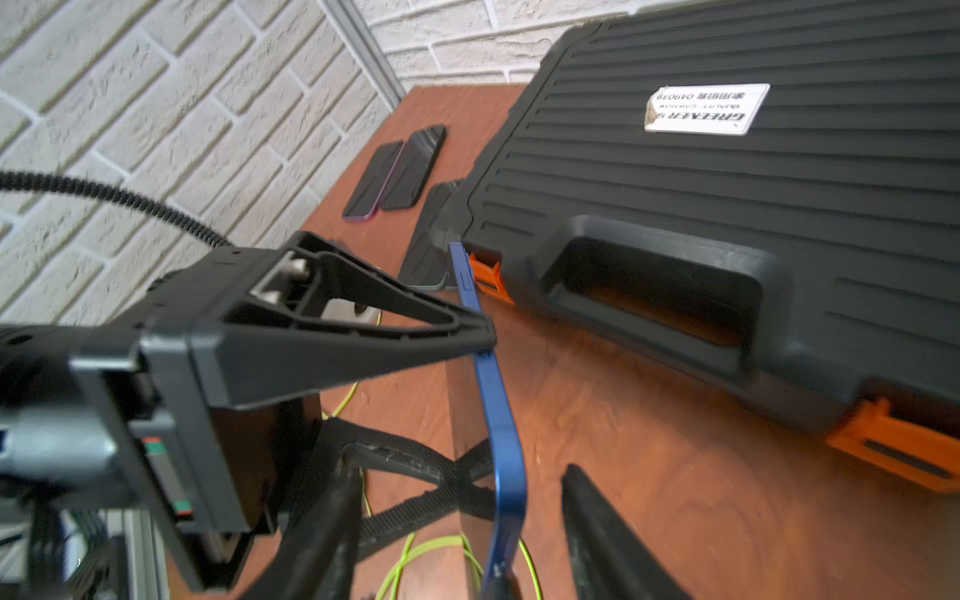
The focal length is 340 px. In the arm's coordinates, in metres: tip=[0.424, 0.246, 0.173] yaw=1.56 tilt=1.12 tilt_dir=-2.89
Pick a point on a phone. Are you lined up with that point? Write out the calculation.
Phone: at (491, 396)
Going straight down, the gripper lands at: (549, 506)
Offset right in the picture ≈ 0.010 m (measured parallel to the ground, though from here the point appears left of the landing spot)
Offset up in the picture ≈ 0.022 m
Picture right, in the arm's axes = (cos(yaw), sin(yaw)) = (cos(1.56), sin(1.56)) = (0.011, 1.000)
Picture up, in the arm's axes = (-sin(yaw), cos(yaw)) = (-1.000, 0.011)
Move = offset right * picture right + offset up * picture up = 0.010 * (0.011, 1.000) + 0.022 * (-1.000, 0.011) = (-0.022, 0.010) m
Goal = tip + move = (0.424, 0.246) + (-0.022, 0.010) = (0.402, 0.256) m
Length of the move = sqrt((-0.022)^2 + 0.010^2) = 0.024 m
Lined up (within 0.02 m)? 0.024 >= 0.02, so no
